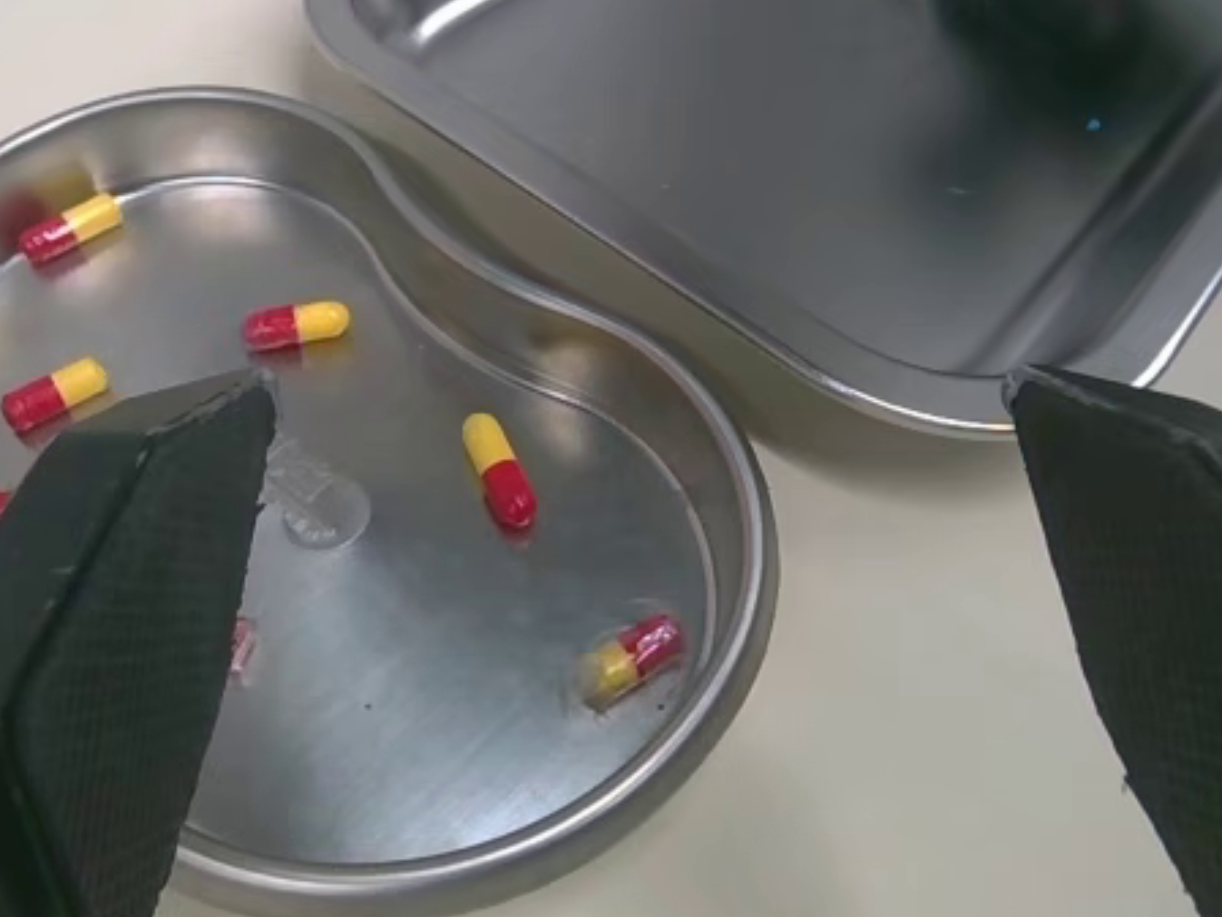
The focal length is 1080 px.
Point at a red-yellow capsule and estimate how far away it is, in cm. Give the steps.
Pixel: (510, 496)
Endpoints: (476, 414), (523, 530)
Apparent span = √((523 − 476)² + (530 − 414)²) = 125 px
True span ≈ 2.3 cm
Distance = focal length × true span / apparent span = 1080 × 2.3 / 125 = 19.9 cm
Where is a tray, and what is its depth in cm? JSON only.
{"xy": [406, 765], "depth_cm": 16.1}
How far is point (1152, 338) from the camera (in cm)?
18.8
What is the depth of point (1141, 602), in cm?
7.9
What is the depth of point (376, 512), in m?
0.19
